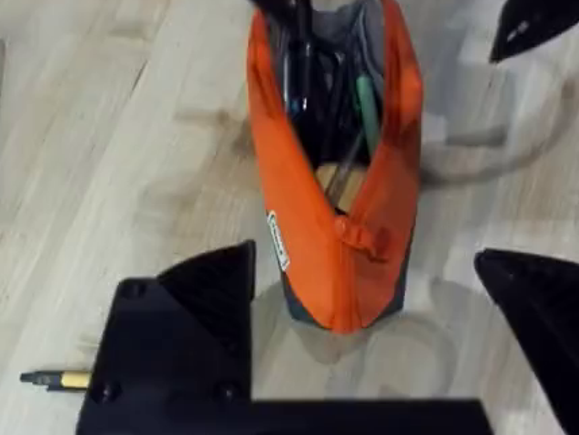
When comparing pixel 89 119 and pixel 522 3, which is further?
pixel 89 119

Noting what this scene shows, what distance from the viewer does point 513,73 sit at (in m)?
0.38

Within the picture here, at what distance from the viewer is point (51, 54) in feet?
1.42

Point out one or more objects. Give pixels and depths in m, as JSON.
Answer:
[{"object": "bag", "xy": [334, 239], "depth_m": 0.265}, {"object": "yellowish pen", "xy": [60, 380], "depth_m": 0.343}]

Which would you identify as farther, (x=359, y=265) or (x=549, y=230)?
(x=549, y=230)

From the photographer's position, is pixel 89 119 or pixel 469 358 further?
pixel 89 119

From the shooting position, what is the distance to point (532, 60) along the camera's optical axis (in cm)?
38.5

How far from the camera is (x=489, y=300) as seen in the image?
0.34 metres

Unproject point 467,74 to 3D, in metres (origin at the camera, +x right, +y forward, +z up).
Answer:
(0.135, 0.387, 0.108)

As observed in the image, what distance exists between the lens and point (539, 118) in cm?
37.2

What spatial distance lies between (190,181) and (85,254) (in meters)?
0.10

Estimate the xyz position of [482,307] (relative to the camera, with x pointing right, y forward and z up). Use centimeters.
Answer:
(12.9, 33.9, -6.1)

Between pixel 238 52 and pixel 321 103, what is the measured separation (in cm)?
10.1

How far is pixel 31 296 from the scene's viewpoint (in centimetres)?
37.2

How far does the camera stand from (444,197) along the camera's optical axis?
363 mm

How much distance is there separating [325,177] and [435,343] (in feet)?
0.44

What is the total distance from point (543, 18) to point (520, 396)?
0.746ft

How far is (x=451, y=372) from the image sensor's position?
33.0 cm
